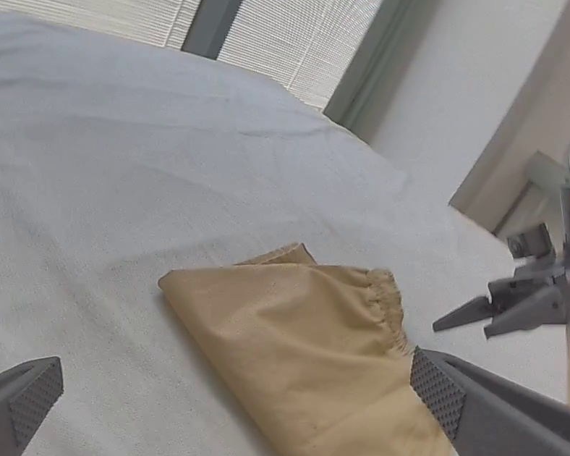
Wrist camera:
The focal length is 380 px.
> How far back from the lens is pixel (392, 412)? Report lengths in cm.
~28.2 cm.
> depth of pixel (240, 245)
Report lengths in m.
~0.433 m.
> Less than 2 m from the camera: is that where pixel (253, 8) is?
Yes.
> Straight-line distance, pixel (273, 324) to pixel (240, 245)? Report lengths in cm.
~14.4 cm.
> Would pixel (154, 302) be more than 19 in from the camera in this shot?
No.
